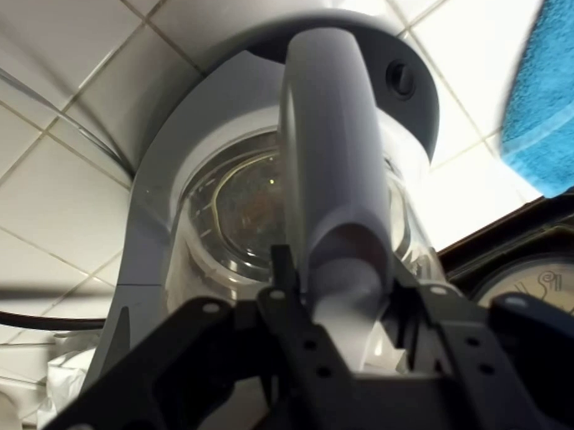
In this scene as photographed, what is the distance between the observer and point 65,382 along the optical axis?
1.571 ft

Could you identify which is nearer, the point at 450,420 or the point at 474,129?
the point at 450,420

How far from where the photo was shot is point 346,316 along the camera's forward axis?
0.467 ft

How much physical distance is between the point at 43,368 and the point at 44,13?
0.433 meters

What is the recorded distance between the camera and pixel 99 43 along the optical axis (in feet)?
0.891

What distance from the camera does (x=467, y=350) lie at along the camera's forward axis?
98 mm

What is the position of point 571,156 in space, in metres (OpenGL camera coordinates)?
(0.212, 0.044, -0.362)

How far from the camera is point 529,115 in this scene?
31.7 centimetres

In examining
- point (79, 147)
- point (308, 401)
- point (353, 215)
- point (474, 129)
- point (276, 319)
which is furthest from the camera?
point (474, 129)

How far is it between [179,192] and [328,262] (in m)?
0.159

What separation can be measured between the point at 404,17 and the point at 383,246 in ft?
0.645

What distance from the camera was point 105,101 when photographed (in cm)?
29.8

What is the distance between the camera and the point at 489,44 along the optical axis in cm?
29.7

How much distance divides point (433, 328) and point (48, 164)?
311 mm

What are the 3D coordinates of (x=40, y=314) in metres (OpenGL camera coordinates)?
(-0.257, -0.103, -0.454)

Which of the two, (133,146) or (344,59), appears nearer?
(344,59)

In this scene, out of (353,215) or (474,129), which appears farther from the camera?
(474,129)

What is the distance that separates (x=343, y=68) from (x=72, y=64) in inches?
7.96

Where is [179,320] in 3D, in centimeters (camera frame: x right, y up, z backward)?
(-2.7, -2.6, -11.2)

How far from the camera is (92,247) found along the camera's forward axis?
0.393 metres

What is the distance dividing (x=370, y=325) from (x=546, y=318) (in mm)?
48

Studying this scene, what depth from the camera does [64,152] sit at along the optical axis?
12.68 inches

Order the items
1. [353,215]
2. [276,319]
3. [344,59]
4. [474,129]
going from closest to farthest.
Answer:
[276,319] < [353,215] < [344,59] < [474,129]
